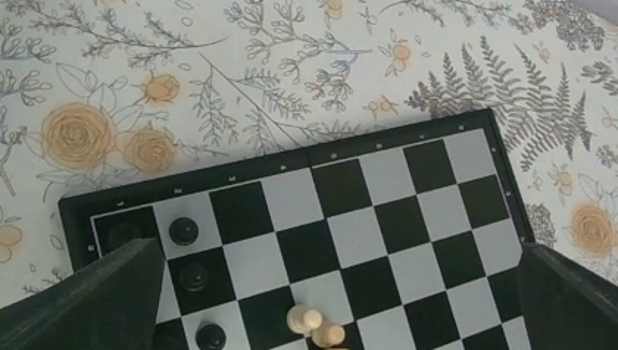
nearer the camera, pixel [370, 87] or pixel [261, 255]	pixel [261, 255]
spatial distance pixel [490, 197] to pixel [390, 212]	3 inches
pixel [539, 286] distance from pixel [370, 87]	12 inches
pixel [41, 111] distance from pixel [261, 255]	6 inches
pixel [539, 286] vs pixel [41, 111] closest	pixel [539, 286]
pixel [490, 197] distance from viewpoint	16 inches
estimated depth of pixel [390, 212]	16 inches
